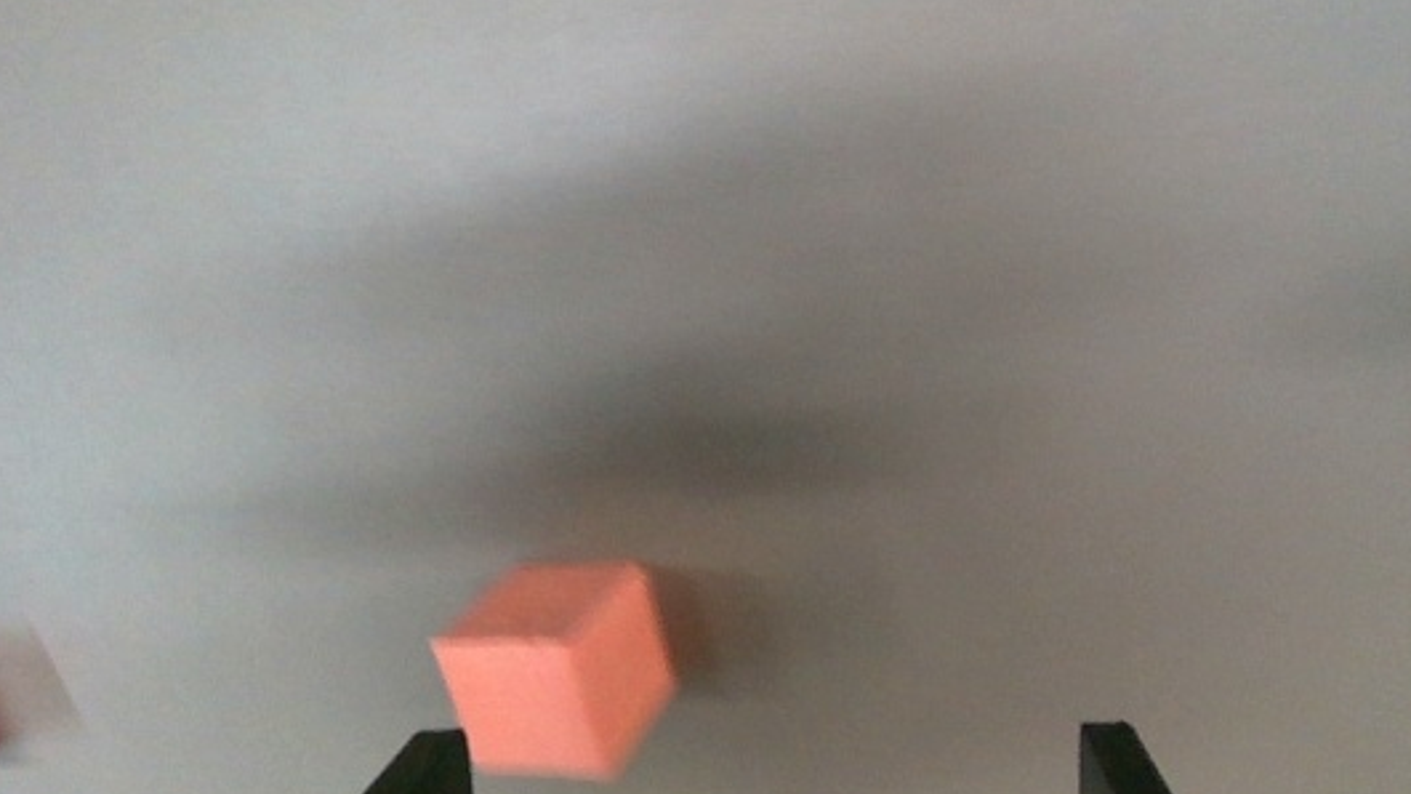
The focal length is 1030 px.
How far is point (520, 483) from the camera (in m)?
0.432
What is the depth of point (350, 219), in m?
0.408
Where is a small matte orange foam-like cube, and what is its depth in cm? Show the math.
Pixel: (557, 672)
Edges: (452, 700), (665, 649)
Size in pixels = sqrt((665 - 452)^2 + (700 - 649)^2) = 219 px
Physical size: about 8.3 cm
Depth = focal length * physical size / size in pixels = 1030 * 8.3 / 219 = 39.0 cm
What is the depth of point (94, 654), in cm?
54.7
